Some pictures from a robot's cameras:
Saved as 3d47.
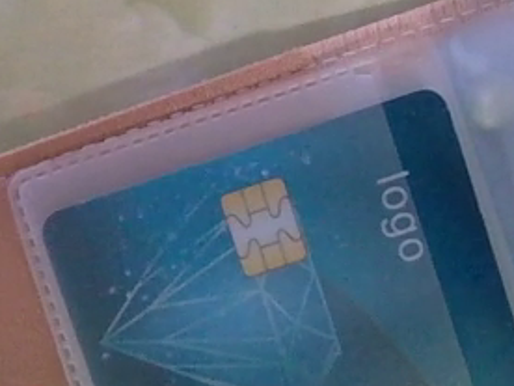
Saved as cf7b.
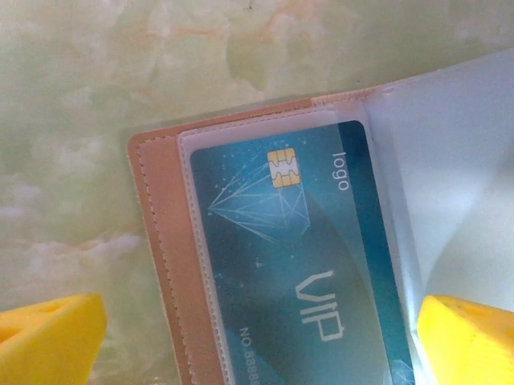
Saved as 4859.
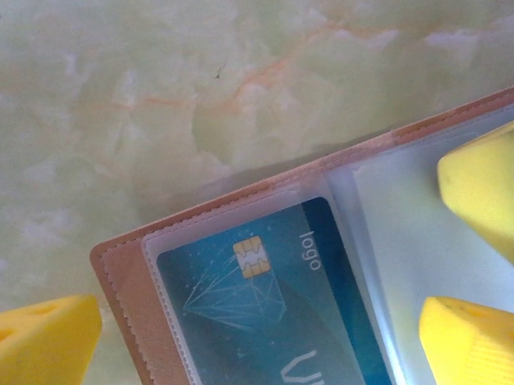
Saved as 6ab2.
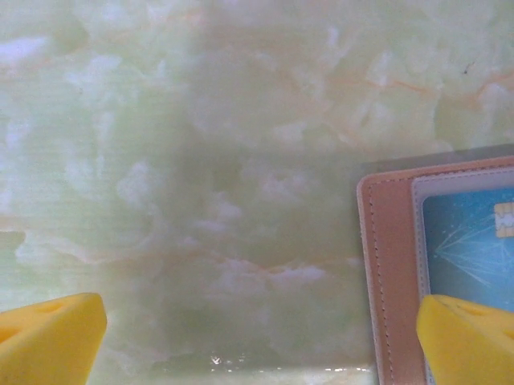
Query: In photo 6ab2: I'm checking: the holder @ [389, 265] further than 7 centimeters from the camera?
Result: yes
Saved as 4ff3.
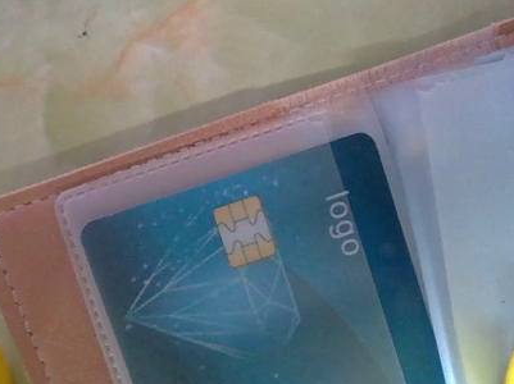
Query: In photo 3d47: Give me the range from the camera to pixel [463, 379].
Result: about 10.0 centimeters
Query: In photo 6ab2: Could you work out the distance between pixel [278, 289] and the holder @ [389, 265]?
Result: about 3.9 centimeters
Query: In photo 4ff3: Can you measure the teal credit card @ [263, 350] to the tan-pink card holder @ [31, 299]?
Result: about 4.3 centimeters
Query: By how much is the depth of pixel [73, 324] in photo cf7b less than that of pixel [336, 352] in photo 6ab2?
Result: 3.0 centimeters
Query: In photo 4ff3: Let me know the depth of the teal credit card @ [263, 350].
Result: about 9.0 centimeters
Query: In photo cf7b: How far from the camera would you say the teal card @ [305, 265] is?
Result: about 9.7 centimeters
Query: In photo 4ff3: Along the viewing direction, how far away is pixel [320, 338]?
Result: about 9.1 centimeters
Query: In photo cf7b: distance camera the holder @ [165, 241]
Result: about 10.1 centimeters
